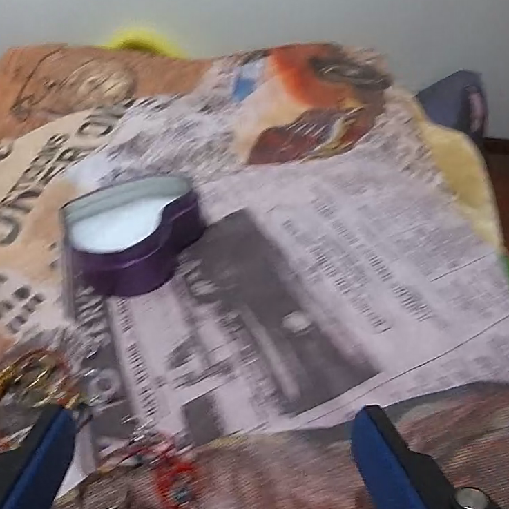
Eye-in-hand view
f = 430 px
Please tell me the depth of the purple heart-shaped box at pixel (109, 227) as seen from the camera. (Unit: inches) Reply in plain English.
Roughly 10.9 inches.

Would you mind estimating how wide the purple heart-shaped box at pixel (109, 227) is? (Unit: inches) Reply in plain English.
Looks like 3.7 inches.

